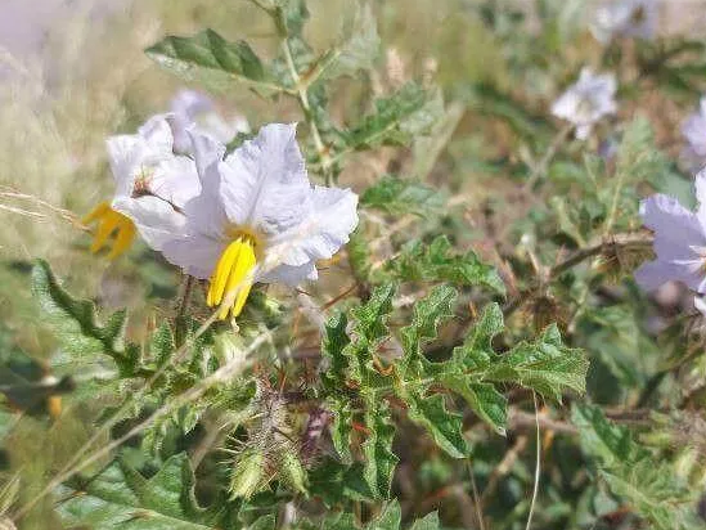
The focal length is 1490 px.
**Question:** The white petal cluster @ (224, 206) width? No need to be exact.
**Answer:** The white petal cluster @ (224, 206) is approximately 4 cm in width.

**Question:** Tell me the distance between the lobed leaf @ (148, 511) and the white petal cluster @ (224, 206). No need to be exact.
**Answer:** Going straight from the lobed leaf @ (148, 511) to the white petal cluster @ (224, 206) covers 7 cm.

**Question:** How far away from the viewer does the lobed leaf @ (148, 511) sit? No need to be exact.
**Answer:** In this image, the depth of the lobed leaf @ (148, 511) is roughly 34 cm.

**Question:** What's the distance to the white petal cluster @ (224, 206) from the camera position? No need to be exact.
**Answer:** The white petal cluster @ (224, 206) sits 32 cm from the camera.

